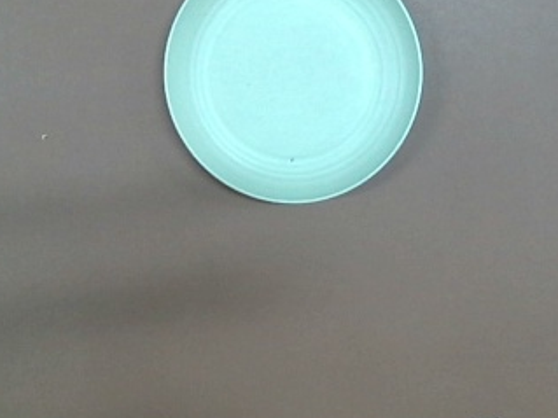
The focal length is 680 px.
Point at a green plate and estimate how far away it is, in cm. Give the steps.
Position in the image: (292, 70)
Edges: (163, 73), (422, 73)
Span in the image = 422 - 163 = 259 px
True span ~ 22.6 cm
Distance = focal length * true span / span in the image = 680 * 22.6 / 259 = 59.3 cm
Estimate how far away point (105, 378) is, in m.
0.652
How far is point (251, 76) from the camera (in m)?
0.604
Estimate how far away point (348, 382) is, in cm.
65.7
